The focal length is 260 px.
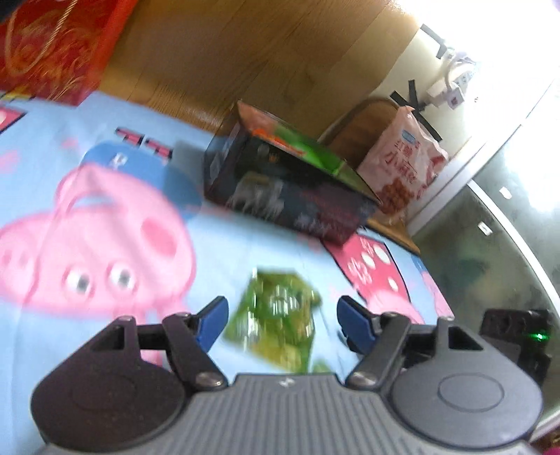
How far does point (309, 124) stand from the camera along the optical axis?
44.9 centimetres

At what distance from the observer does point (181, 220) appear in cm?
20.6

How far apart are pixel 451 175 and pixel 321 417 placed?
77.0 cm

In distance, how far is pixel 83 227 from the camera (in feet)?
0.454

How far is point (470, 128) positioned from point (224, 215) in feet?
2.349

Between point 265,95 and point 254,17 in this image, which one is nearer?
point 254,17

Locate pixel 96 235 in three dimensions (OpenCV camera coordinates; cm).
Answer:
(-12.9, -0.3, 14.3)

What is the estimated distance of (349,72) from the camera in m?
0.357

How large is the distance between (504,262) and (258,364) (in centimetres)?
64.3

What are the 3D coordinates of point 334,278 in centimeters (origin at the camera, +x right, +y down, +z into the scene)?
(5.4, 4.3, 28.6)

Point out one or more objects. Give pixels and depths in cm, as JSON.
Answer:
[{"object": "dark box", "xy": [291, 189], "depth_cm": 25.8}, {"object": "light-blue cartoon sheet", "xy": [245, 252], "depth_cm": 22.9}, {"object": "green snack packet", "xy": [277, 315], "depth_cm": 19.0}, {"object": "wooden board", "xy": [245, 53], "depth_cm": 31.4}, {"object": "pink-and-white snack bag", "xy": [403, 161], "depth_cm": 44.8}]

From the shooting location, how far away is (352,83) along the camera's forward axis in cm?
37.4

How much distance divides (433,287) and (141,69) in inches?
26.97

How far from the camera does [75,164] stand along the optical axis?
0.161 metres

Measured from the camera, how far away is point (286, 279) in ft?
0.724

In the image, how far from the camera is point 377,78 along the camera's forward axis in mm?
365

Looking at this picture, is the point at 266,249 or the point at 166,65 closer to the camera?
the point at 266,249

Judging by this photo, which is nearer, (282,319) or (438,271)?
(282,319)
